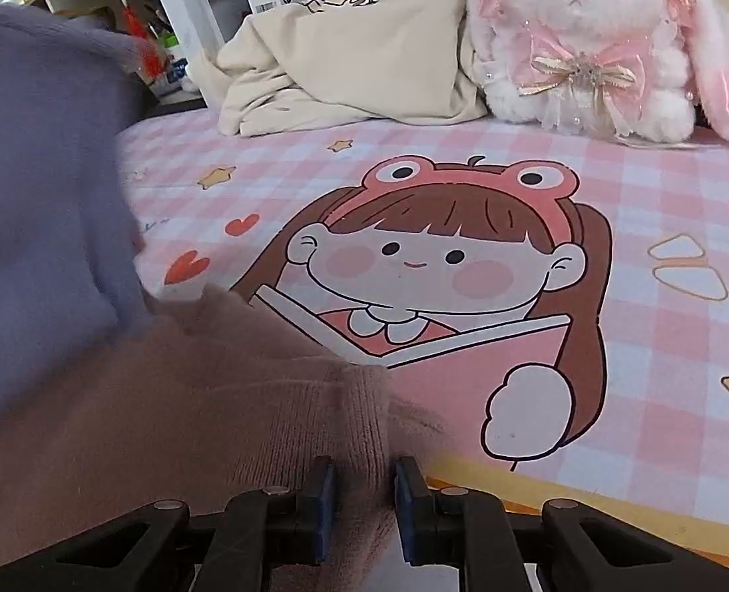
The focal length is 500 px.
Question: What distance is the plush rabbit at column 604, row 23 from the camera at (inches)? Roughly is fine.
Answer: about 10 in

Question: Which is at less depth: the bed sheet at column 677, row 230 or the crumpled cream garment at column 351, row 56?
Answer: the bed sheet

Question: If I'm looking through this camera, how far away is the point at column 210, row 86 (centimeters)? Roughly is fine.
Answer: about 49 cm

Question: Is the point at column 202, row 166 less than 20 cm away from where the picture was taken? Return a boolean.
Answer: false

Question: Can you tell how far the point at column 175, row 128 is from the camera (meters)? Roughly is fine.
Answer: about 0.56 m

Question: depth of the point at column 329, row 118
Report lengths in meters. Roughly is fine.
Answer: about 0.41 m

